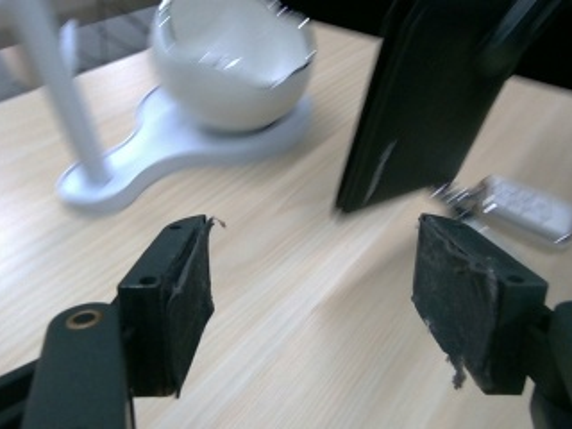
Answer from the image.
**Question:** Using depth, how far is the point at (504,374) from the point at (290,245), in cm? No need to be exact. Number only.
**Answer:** 20

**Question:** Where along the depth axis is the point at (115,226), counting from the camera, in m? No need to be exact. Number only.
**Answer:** 0.28

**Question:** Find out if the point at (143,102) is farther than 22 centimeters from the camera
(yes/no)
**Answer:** Yes.

